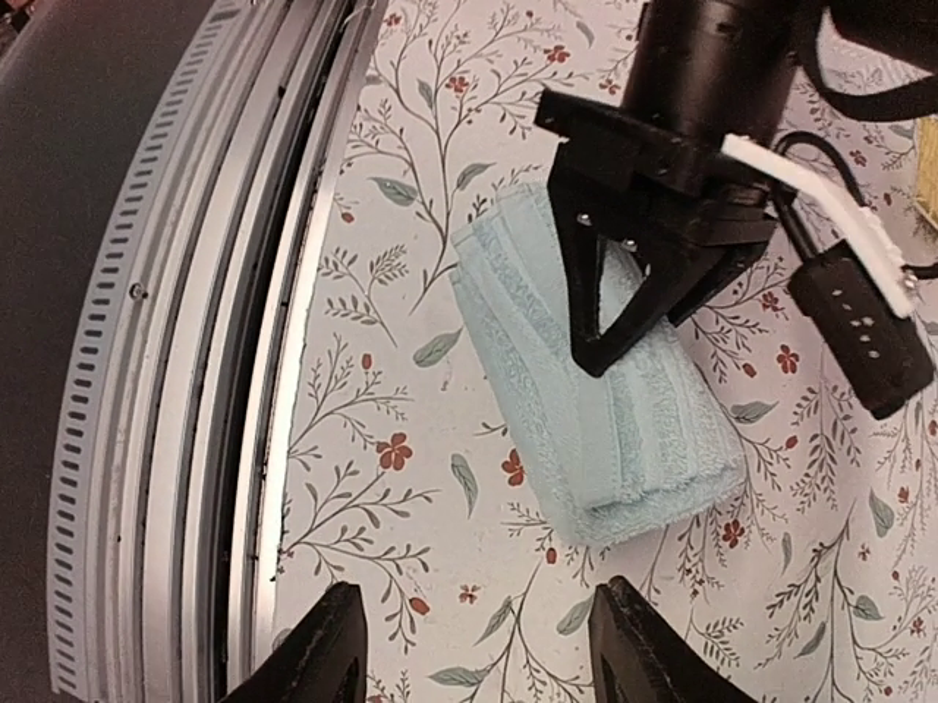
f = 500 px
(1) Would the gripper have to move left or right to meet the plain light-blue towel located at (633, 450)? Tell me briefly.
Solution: The answer is right.
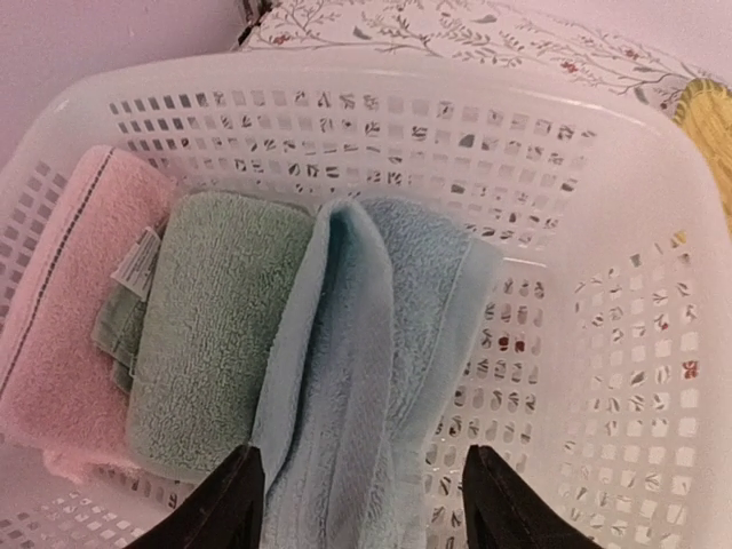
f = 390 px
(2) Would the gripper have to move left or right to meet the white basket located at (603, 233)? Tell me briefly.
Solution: The answer is right.
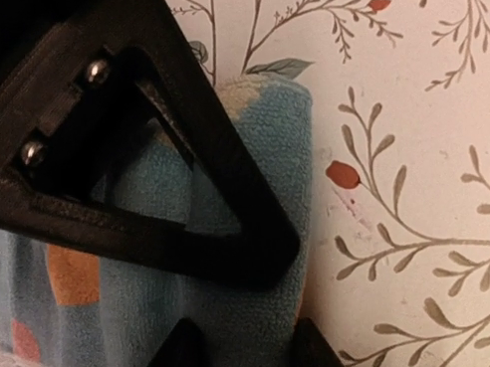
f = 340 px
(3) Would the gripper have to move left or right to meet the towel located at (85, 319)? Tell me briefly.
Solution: The answer is left.
